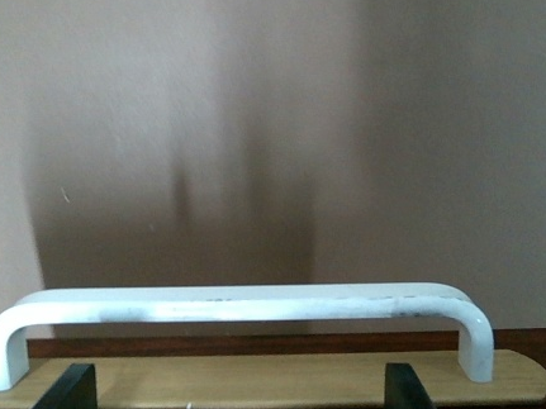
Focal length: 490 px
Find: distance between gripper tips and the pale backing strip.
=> 0.7 centimeters
